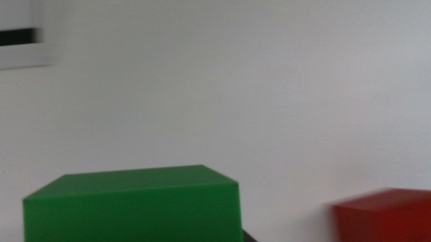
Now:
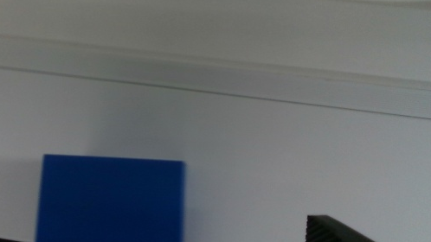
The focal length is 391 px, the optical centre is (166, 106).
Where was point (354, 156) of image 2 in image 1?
out of view
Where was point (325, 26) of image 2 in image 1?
out of view
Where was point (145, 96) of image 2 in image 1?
out of view
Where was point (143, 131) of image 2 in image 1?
out of view
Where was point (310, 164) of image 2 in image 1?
out of view
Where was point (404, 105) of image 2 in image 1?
out of view
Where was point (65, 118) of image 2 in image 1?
out of view
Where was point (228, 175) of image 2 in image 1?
out of view
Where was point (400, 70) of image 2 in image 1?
out of view
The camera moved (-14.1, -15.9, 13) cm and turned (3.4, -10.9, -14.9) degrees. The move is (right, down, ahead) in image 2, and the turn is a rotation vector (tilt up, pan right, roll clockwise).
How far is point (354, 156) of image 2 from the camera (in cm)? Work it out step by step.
Match in image 1: out of view, so can't triangulate
Depth ≈ 17.3 cm
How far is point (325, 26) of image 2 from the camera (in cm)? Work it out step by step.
Match in image 1: out of view, so can't triangulate
Depth ≈ 18.3 cm
